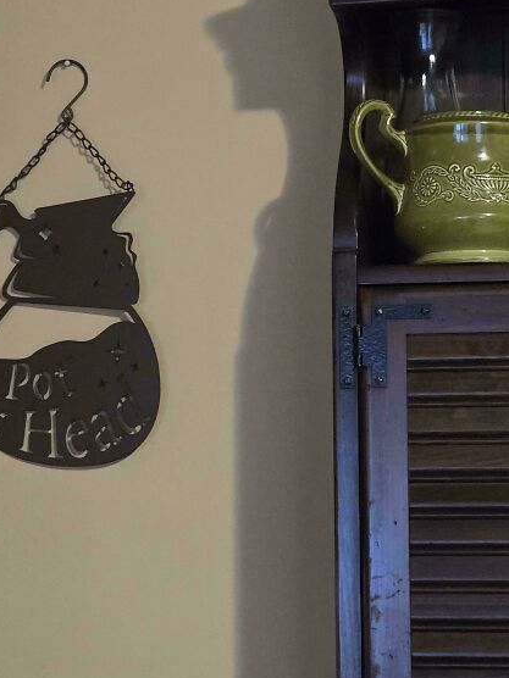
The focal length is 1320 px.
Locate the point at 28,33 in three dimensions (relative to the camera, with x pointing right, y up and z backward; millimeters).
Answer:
(-322, 436, -1876)

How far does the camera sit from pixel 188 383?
1.79 metres

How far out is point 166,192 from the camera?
1.81 metres

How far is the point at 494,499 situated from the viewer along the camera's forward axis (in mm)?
1411

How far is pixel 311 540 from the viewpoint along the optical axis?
5.69 ft

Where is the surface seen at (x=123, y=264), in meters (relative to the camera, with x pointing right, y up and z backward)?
(-0.18, 0.10, -1.81)

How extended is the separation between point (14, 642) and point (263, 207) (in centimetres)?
68

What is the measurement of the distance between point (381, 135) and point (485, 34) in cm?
20

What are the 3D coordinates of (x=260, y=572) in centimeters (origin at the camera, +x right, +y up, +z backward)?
(1, -31, -175)

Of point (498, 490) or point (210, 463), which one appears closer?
point (498, 490)

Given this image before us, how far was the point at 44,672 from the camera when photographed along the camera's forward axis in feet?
5.93

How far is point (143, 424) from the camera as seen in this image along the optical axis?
1.79 meters

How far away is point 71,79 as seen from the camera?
6.09 feet

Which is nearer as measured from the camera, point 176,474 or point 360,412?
point 360,412

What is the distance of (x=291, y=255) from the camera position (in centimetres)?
177

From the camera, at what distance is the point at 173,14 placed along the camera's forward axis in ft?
6.00

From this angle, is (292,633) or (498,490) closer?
(498,490)

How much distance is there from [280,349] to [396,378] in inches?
13.8

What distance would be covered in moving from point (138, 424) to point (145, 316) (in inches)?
5.8

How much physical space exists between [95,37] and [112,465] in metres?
0.60

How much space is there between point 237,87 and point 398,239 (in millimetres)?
374
